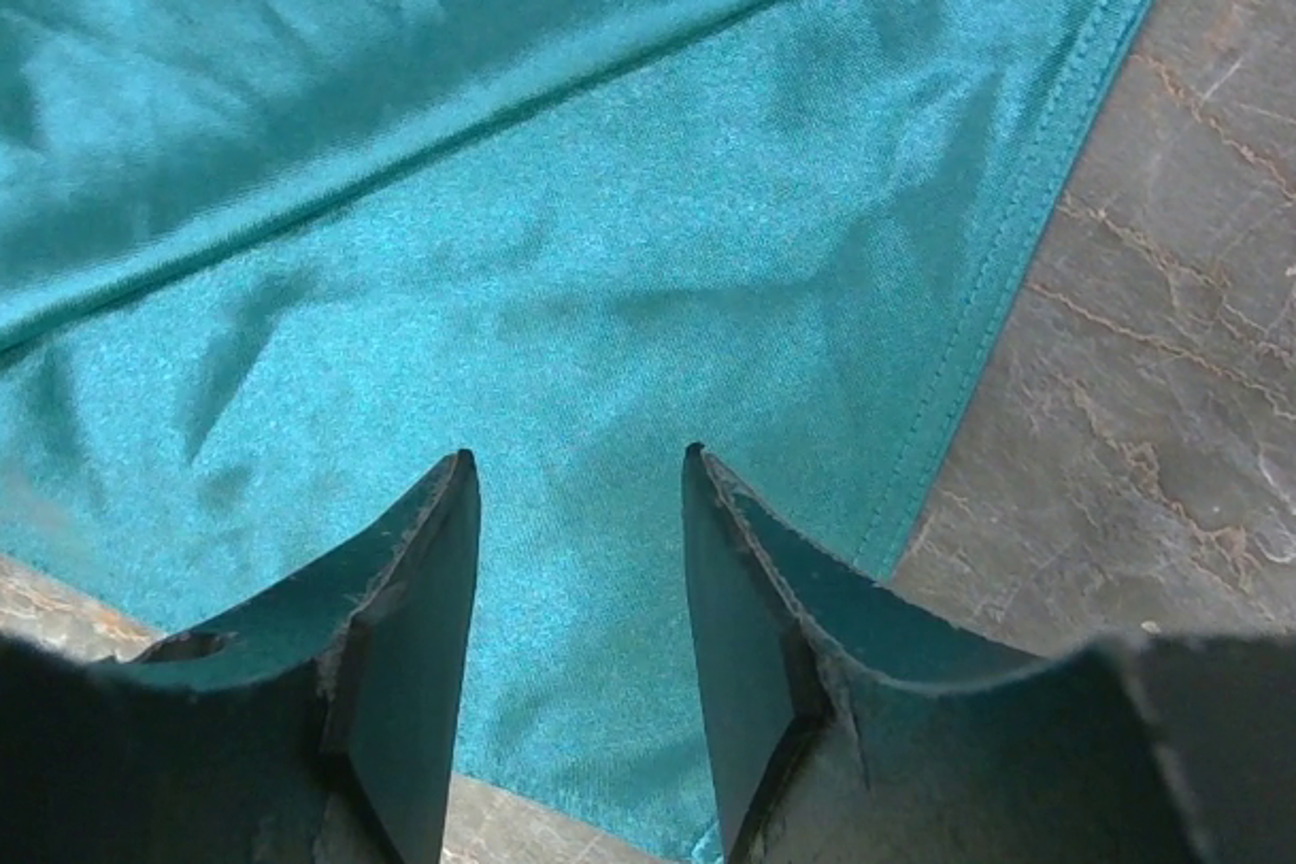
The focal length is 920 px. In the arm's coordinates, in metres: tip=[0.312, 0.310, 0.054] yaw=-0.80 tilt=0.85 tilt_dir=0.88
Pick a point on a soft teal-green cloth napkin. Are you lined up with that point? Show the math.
Soft teal-green cloth napkin: at (358, 162)
Spot straight below the gripper: (607, 440)
Offset right in the picture ≈ -0.052 m
Offset up in the picture ≈ 0.059 m
Picture right, in the arm's axes = (cos(yaw), sin(yaw)) = (cos(-0.80), sin(-0.80)) = (0.697, -0.717)
Picture up, in the arm's axes = (-sin(yaw), cos(yaw)) = (0.717, 0.697)
Move = offset right · picture right + offset up · picture up = -0.052 · (0.697, -0.717) + 0.059 · (0.717, 0.697) = (0.006, 0.078) m
Target = tip + move = (0.312, 0.310) + (0.006, 0.078) = (0.318, 0.388) m
Distance to move = √(0.006² + 0.078²) = 0.078 m
Lined up (within 0.02 m)? 0.078 ≥ 0.02, so no
